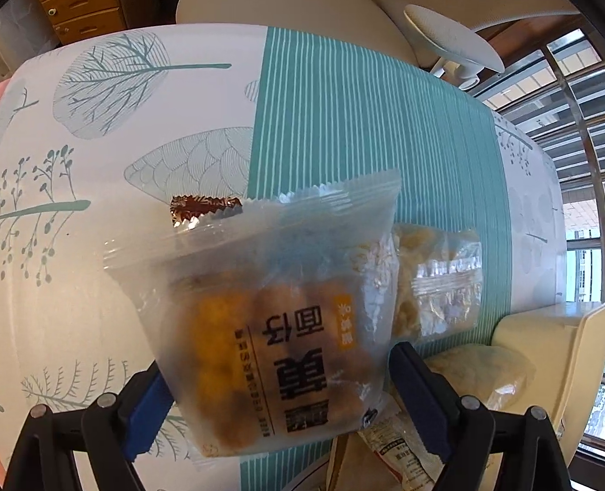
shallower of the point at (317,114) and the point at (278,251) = point at (278,251)
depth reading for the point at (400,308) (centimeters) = 12.0
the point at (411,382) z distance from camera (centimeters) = 8.2
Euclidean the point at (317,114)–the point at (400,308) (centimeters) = 12.0
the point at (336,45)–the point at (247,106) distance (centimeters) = 9.6
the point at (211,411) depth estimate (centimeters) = 7.3
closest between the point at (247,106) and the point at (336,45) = point at (247,106)
